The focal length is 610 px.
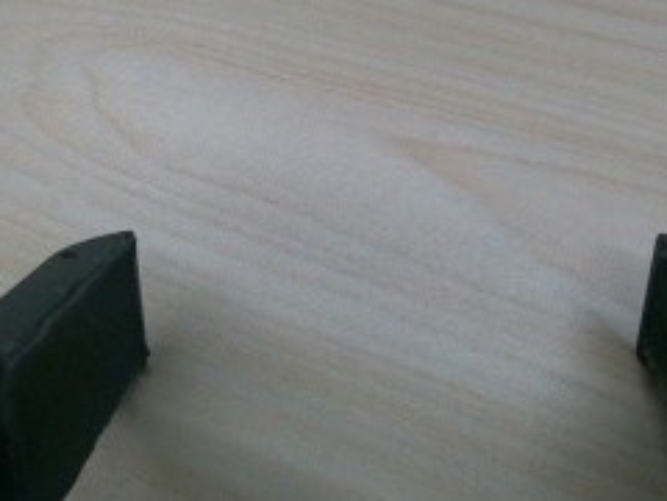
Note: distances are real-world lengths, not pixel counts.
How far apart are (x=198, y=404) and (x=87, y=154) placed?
0.06 metres

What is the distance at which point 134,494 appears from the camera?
0.09 meters

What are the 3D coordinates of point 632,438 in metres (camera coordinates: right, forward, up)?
(0.047, 0.096, -0.029)

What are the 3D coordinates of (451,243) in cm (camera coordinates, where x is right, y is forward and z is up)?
(2.2, 11.1, 0.1)

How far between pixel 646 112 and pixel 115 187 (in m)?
0.11

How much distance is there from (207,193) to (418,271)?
4.3 centimetres

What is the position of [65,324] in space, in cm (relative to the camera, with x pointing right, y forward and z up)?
(-2.9, 6.5, -0.8)

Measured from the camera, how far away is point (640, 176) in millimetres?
117

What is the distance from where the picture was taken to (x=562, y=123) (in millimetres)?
123

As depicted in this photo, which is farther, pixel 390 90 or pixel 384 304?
pixel 390 90

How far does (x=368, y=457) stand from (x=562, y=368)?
0.04 m

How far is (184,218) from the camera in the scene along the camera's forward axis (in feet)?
0.37

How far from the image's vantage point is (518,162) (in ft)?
0.39

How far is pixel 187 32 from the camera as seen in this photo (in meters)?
0.14

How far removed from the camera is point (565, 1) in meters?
0.14

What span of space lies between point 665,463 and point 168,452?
7.7cm

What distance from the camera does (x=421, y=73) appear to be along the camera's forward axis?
0.13 m

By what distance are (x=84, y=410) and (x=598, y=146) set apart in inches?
4.08

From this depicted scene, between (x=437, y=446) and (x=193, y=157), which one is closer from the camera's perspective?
(x=437, y=446)

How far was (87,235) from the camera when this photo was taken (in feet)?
0.37

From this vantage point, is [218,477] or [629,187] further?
[629,187]
